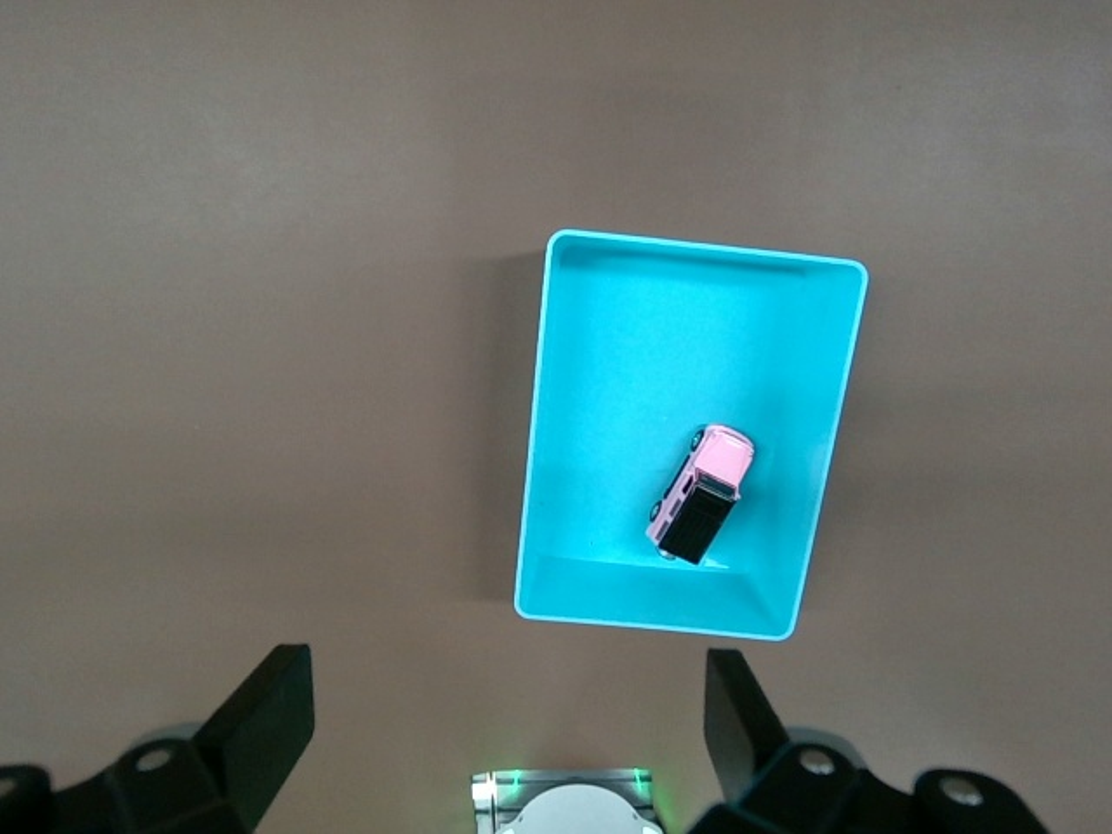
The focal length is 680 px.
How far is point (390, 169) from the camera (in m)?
0.572
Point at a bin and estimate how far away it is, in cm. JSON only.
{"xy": [615, 374], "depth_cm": 61.5}
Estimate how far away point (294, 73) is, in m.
0.553
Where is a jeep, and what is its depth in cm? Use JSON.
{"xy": [702, 494], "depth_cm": 59.0}
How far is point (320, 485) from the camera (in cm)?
64.6
